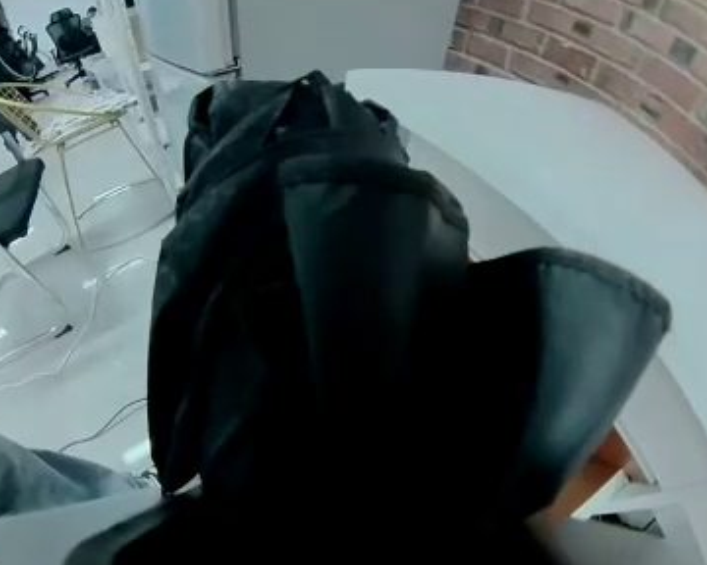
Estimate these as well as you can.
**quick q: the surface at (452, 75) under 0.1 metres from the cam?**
No.

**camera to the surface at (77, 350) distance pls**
Around 0.67 metres.

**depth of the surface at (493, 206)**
Around 0.14 metres.

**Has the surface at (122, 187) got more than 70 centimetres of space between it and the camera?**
Yes.

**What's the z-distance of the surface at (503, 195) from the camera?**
Around 0.13 metres.

